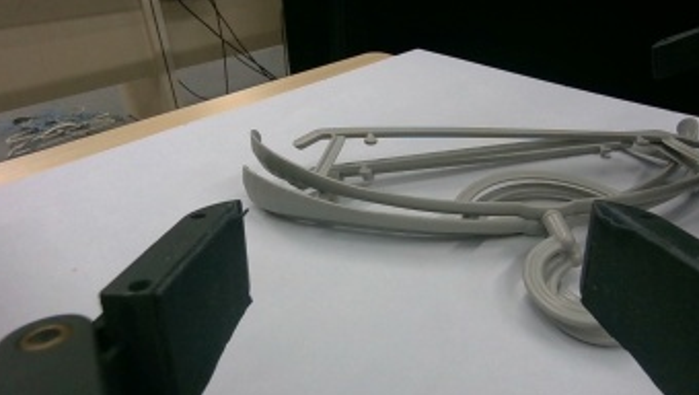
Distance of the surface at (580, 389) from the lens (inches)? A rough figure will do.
8 inches
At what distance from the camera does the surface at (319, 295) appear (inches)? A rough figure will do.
11 inches
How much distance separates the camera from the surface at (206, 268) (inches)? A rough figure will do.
3 inches
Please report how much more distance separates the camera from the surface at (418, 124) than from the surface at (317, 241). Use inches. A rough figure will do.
6 inches
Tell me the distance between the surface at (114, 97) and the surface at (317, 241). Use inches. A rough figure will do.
85 inches
